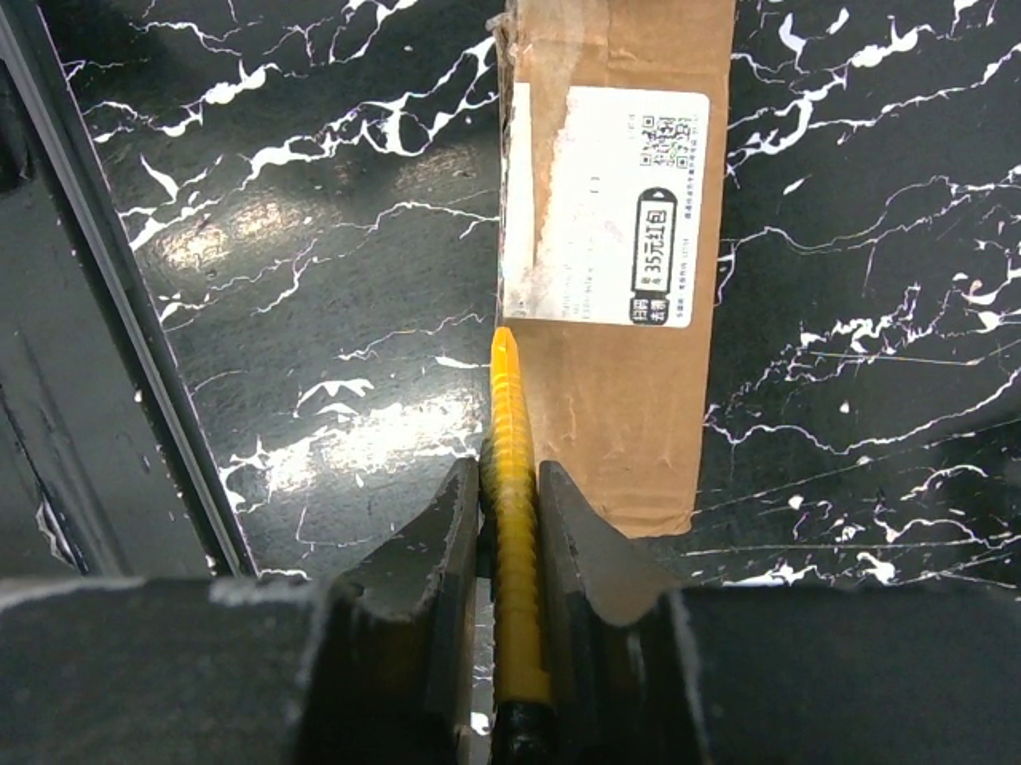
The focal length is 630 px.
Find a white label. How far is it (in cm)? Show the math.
Pixel: (614, 255)
Opposite edges: (595, 322), (611, 89)
Size in the image = √((611 − 595)² + (322 − 89)²) = 234 px
Actual size ≈ 7.5 cm
Distance = focal length × actual size / size in the image = 630 × 7.5 / 234 = 20.2 cm
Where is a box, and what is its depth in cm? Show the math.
Pixel: (611, 83)
Opposite edges: (501, 267), (715, 267)
Size in the image = 715 − 501 = 214 px
Actual size ≈ 7.1 cm
Distance = focal length × actual size / size in the image = 630 × 7.1 / 214 = 20.9 cm
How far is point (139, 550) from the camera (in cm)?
30.0
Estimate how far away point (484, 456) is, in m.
0.145
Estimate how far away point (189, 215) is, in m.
0.279
